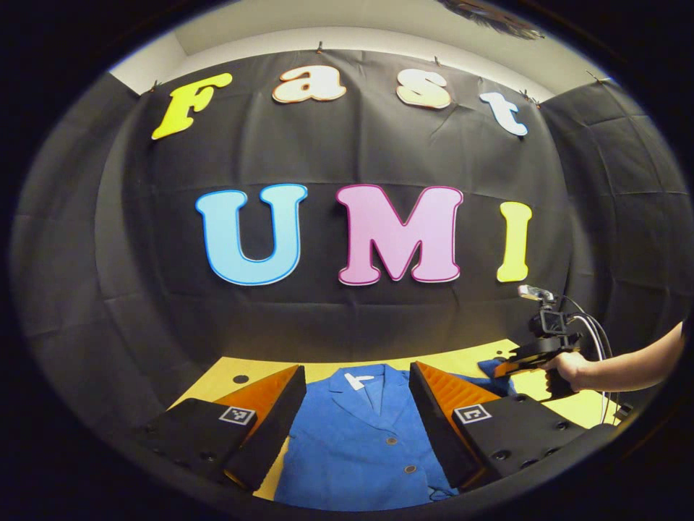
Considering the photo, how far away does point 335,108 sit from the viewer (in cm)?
52.1

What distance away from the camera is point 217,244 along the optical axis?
23.11 inches

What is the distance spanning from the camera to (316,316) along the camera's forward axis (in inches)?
25.59

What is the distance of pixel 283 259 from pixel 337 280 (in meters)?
0.16

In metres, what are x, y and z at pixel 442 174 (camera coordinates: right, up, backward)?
(0.261, 0.275, -0.563)

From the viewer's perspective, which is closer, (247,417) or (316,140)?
(247,417)

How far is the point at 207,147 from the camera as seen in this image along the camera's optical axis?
524 millimetres

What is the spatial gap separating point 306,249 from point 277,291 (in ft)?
0.53

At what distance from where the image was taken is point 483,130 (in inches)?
20.39

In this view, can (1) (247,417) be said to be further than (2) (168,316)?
No

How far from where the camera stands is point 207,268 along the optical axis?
0.61 metres

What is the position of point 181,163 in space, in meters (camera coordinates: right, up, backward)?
(-0.527, 0.350, -0.530)

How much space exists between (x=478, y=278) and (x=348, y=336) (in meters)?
0.45

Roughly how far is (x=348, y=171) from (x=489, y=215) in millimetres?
433

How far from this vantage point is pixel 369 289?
627 mm

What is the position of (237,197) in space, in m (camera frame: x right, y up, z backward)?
(-0.298, 0.196, -0.558)

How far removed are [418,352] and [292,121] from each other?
2.904 ft

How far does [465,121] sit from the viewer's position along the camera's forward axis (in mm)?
523

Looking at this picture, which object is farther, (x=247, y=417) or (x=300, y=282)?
(x=300, y=282)

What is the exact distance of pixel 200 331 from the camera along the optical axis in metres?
0.66

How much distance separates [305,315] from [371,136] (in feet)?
1.98
